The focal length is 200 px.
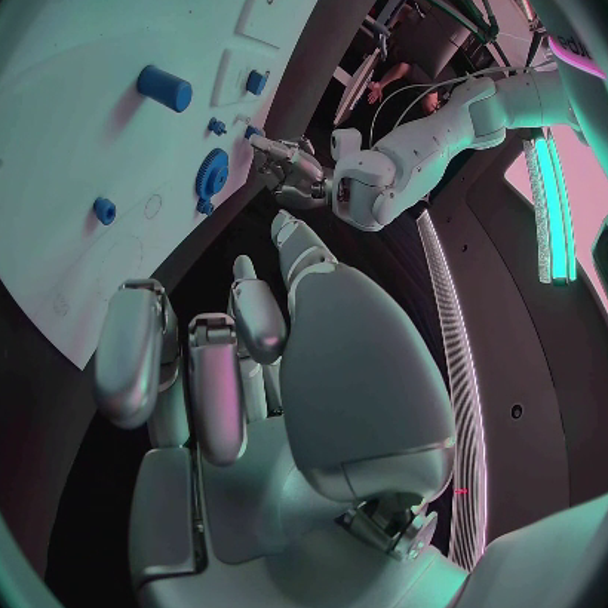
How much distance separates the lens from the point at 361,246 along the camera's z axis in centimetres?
127.3

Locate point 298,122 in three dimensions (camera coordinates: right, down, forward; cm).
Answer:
(-1.3, -43.3, 50.3)

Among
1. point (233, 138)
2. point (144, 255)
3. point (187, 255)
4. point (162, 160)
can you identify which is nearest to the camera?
point (162, 160)

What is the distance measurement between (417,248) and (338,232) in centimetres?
140.7

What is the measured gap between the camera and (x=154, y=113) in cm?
10.1

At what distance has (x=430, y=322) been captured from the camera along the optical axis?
1451mm

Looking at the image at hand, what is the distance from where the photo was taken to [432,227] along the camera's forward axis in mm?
2286

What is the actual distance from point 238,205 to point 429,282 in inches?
78.28

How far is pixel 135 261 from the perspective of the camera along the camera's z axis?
0.172 metres

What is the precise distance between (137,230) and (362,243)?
4.291 feet

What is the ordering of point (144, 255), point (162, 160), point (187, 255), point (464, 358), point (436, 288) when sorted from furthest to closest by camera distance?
point (436, 288) > point (464, 358) > point (187, 255) > point (144, 255) > point (162, 160)

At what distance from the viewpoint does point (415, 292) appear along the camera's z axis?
1.504 metres

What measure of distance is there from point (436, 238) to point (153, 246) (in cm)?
272.9

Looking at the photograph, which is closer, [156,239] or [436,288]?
[156,239]

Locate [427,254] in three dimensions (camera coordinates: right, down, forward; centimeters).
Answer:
(151.0, -47.5, 214.9)

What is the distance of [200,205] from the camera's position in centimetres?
24.9

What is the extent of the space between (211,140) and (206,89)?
0.063m

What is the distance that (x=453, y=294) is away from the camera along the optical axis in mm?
1583

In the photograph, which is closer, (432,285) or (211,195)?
(211,195)

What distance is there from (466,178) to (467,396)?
7.646ft

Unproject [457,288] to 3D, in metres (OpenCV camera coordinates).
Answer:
(1.441, -0.108, 1.564)

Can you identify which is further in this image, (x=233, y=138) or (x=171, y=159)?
(x=233, y=138)

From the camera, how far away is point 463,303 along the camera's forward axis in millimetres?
1440
